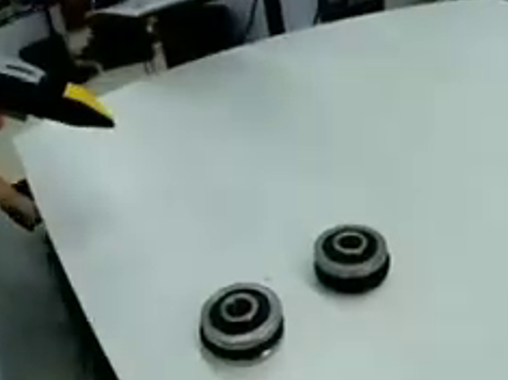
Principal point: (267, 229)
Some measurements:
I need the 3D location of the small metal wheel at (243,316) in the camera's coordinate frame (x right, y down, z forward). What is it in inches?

(-0.4, 1.2, 8.5)

